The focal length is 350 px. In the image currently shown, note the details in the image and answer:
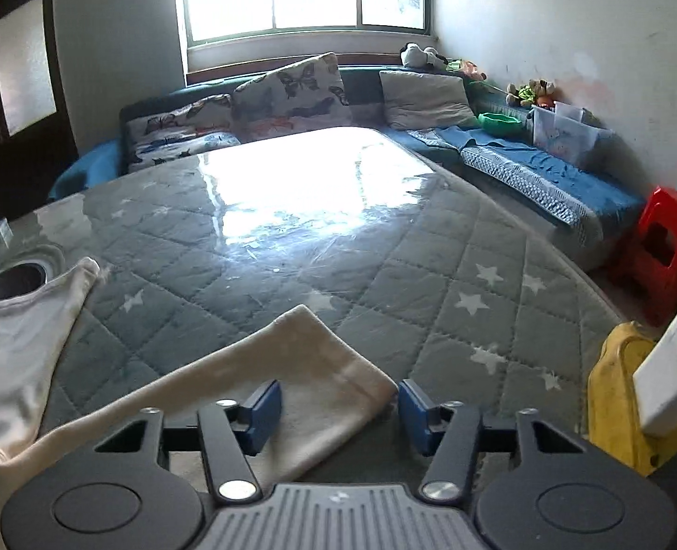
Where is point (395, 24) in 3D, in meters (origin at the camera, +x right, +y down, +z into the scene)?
(0.499, -2.274, 2.491)

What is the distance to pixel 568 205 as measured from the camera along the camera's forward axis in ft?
3.557

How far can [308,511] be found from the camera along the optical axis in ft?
0.157

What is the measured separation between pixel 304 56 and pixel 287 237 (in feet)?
7.950

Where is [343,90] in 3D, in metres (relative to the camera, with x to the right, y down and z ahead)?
(0.030, -1.090, 1.839)

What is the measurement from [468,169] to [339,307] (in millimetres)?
1594

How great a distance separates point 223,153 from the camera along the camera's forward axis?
512mm

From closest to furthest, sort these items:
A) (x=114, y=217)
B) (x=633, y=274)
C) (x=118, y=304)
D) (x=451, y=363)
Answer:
(x=451, y=363), (x=118, y=304), (x=114, y=217), (x=633, y=274)

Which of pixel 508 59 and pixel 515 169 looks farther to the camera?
pixel 508 59

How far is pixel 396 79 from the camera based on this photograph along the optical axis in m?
1.903

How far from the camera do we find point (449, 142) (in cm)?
164.5

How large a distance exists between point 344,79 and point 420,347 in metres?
2.089

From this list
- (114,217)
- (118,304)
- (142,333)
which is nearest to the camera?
(142,333)

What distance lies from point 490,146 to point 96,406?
5.997 feet

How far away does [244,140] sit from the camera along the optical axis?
172.4 centimetres

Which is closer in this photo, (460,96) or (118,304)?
(118,304)

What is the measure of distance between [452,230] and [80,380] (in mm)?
308

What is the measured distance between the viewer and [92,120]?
1.565 meters

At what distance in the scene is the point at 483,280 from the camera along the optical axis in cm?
23.4

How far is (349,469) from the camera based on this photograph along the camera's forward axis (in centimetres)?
12.4

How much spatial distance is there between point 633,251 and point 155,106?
254.7 centimetres

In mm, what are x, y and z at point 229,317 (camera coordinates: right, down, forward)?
(-69, 26, 210)

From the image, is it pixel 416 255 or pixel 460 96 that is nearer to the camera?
pixel 416 255
